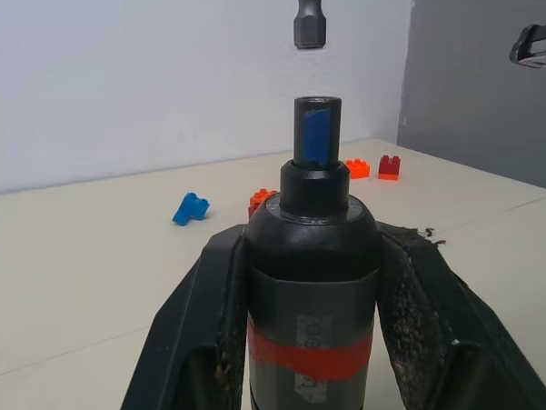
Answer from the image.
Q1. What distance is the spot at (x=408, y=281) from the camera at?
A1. about 7 cm

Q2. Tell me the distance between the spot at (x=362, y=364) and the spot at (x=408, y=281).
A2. about 3 cm

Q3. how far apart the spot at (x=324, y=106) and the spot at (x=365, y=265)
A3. about 4 cm

